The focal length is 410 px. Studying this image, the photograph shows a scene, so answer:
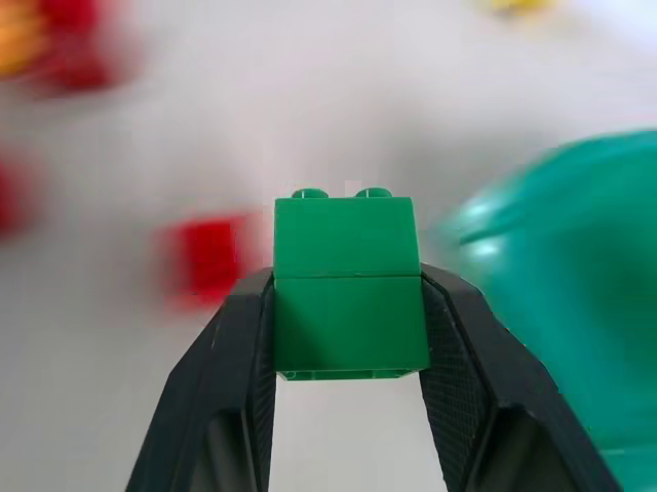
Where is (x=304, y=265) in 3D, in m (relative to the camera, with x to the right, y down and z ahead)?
(-0.004, 0.005, 0.088)

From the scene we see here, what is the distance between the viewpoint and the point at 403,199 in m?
0.10

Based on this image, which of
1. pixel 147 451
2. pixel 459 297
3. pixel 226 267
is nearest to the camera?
pixel 147 451

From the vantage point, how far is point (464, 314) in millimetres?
71

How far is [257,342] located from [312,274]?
24mm

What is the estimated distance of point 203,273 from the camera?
16.6cm

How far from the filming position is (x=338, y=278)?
0.09 metres

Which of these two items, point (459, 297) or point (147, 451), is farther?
point (459, 297)

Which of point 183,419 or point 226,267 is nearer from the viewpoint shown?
point 183,419

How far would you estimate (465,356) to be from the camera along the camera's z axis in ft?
0.21

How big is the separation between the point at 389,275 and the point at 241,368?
0.127 ft

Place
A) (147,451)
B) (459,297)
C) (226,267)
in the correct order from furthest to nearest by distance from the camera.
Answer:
(226,267)
(459,297)
(147,451)

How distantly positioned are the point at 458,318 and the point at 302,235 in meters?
0.04

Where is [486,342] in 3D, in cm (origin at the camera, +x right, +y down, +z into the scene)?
(2.6, 1.6, 6.5)

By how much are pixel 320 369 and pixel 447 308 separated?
0.090 feet

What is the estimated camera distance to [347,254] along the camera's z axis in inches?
3.50

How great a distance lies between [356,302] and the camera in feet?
0.28

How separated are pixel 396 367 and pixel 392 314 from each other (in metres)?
0.01

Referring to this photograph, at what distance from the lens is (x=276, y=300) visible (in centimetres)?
8.5

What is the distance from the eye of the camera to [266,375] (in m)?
0.07

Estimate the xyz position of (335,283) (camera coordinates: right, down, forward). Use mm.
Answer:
(3, 8, 86)

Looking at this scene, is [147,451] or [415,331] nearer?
[147,451]

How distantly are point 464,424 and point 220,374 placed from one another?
0.04 meters
